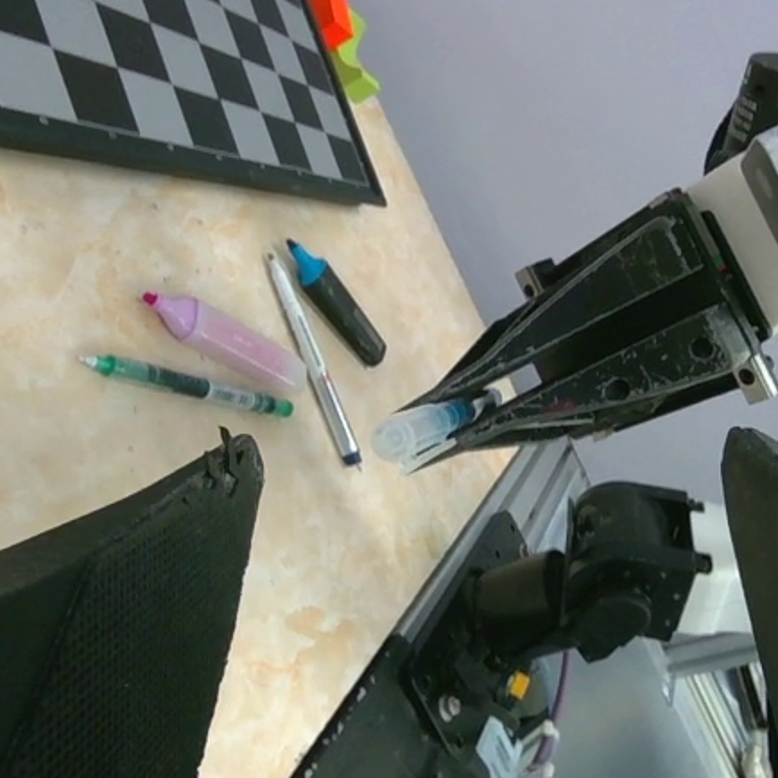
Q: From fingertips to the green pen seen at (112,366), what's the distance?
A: approximately 23.5 cm
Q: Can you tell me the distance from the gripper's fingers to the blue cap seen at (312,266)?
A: approximately 35.0 cm
